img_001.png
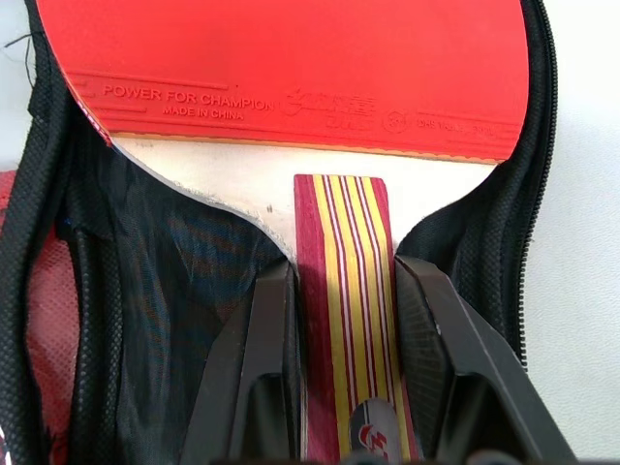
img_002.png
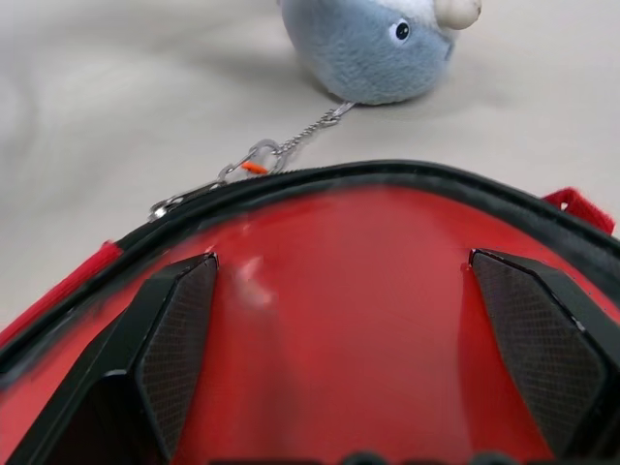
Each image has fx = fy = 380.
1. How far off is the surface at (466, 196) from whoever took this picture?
12.3 cm
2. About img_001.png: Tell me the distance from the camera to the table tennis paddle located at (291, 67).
10.2 cm
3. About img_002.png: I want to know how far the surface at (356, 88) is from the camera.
17.4 cm
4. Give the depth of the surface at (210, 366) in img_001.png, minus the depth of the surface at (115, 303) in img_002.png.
-3.5 cm
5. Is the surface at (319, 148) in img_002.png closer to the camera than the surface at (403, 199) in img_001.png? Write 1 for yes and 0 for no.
0
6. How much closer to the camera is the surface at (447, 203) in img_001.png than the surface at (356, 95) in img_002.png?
6.8 cm
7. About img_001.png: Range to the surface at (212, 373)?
6.2 cm
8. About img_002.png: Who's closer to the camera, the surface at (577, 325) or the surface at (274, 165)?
the surface at (577, 325)
